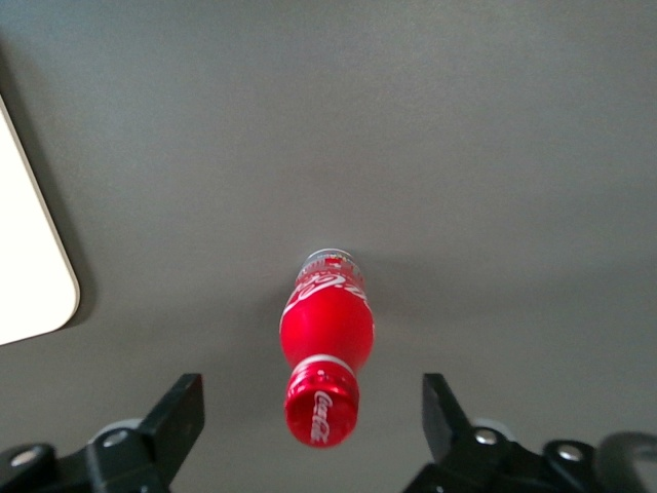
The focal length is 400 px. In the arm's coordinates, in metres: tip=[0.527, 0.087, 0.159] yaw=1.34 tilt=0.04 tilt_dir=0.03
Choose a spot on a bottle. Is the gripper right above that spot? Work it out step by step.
Bottle: pixel (326, 334)
Going straight down, the gripper lands at: (308, 383)
Error right in the image ≈ 0.007 m
Error up in the image ≈ 0.009 m
Image right, in the arm's axes = (cos(yaw), sin(yaw)) = (cos(1.34), sin(1.34)) = (0.229, 0.973)
Image up, in the arm's axes = (-sin(yaw), cos(yaw)) = (-0.973, 0.229)
Move = error right × image right + error up × image up = 0.007 × (0.229, 0.973) + 0.009 × (-0.973, 0.229) = (-0.007, 0.009) m
New position = tip + move = (0.527, 0.087) + (-0.007, 0.009) = (0.520, 0.096) m
Length of the move = √((-0.007)² + 0.009²) = 0.011 m
Lined up (within 0.02 m)? 0.011 < 0.02, so yes
